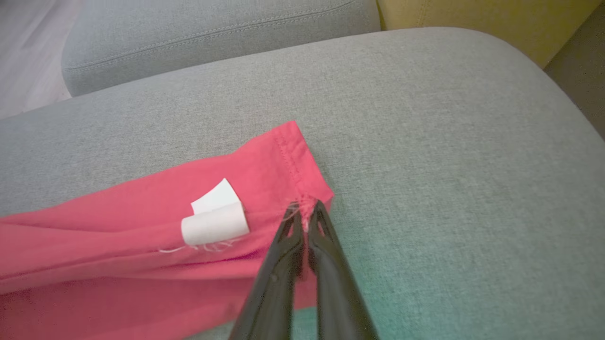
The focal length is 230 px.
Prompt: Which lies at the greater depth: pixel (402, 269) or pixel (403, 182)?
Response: pixel (403, 182)

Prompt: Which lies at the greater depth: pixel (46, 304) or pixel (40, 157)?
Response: pixel (40, 157)

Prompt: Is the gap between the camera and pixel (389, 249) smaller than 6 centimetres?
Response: Nope.

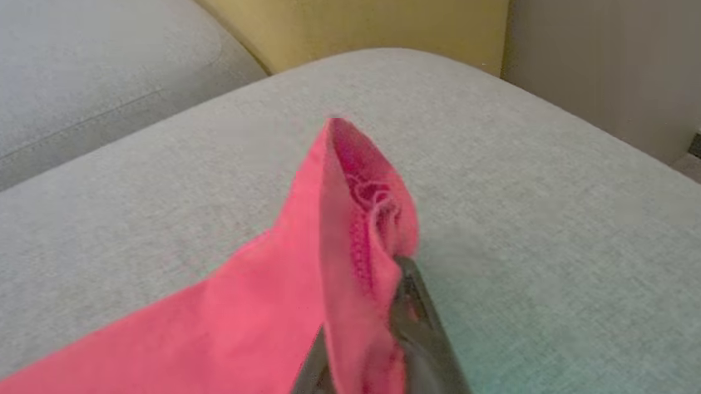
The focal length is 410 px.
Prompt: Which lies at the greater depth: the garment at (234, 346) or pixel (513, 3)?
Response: pixel (513, 3)

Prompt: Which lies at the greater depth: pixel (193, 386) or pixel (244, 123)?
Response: pixel (244, 123)

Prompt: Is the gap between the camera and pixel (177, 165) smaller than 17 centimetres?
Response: Nope.

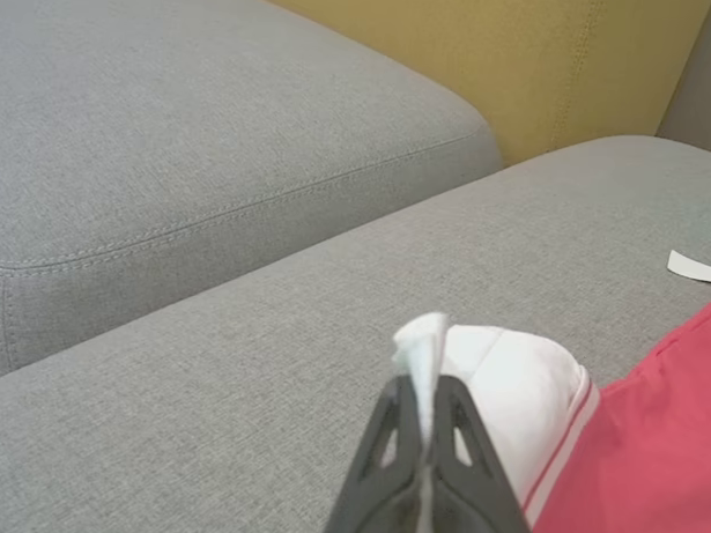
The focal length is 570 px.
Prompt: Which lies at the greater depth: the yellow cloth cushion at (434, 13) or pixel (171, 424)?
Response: yellow cloth cushion at (434, 13)

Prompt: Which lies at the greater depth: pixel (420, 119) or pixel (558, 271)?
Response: pixel (420, 119)

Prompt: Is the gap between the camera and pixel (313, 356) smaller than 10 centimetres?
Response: Nope.

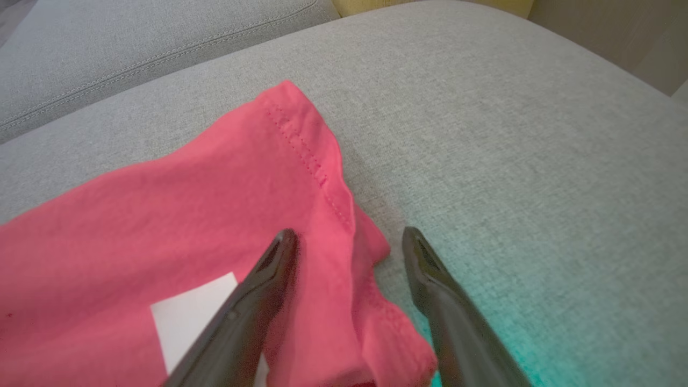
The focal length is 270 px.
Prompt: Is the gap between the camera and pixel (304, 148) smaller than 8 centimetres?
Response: Nope.

